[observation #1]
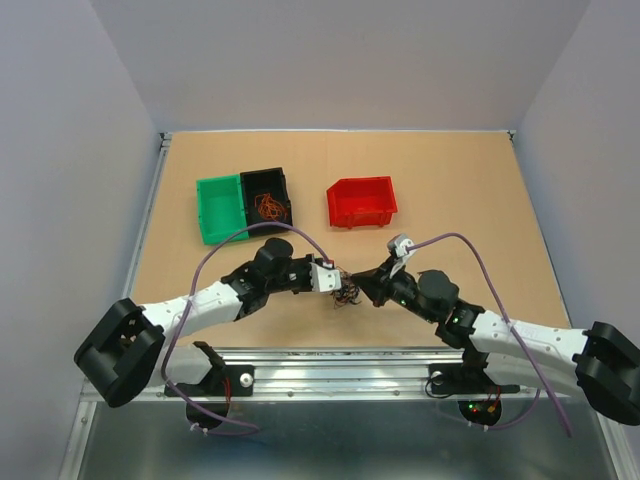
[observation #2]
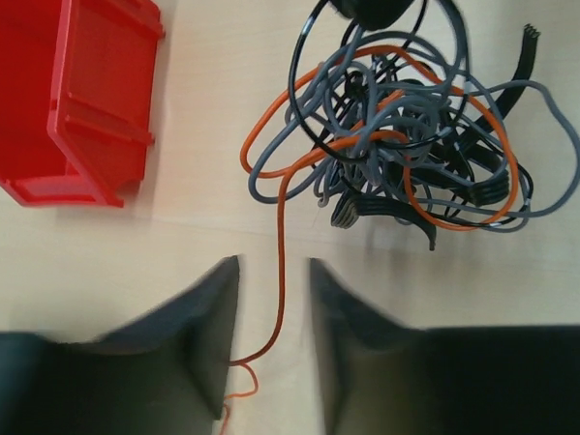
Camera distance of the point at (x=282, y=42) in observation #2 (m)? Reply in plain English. 0.253 m from the camera.
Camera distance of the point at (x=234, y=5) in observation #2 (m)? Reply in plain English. Approximately 0.275 m.
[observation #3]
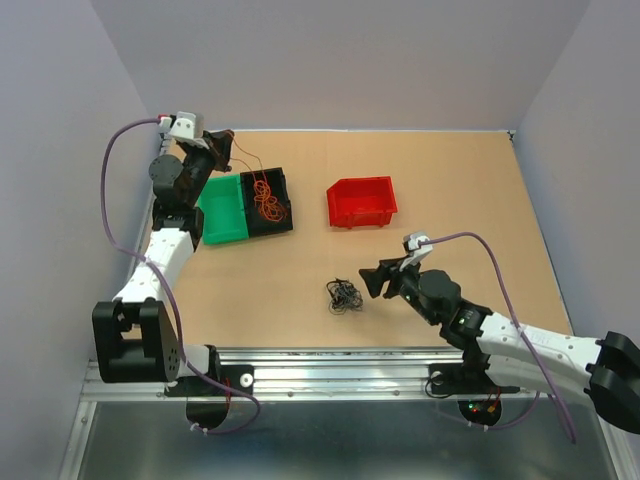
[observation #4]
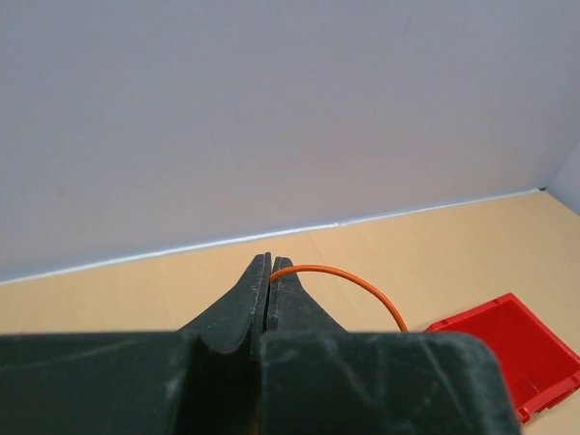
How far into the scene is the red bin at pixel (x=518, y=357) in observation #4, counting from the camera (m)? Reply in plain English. The camera is 0.482 m from the red bin at pixel (x=518, y=357) in observation #4.
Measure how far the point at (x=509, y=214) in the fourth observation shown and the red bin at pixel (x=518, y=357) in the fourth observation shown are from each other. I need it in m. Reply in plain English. About 0.377 m.
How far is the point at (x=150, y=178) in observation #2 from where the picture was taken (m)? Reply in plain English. It's 0.295 m away.
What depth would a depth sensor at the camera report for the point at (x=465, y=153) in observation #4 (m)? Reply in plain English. About 0.682 m from the camera.
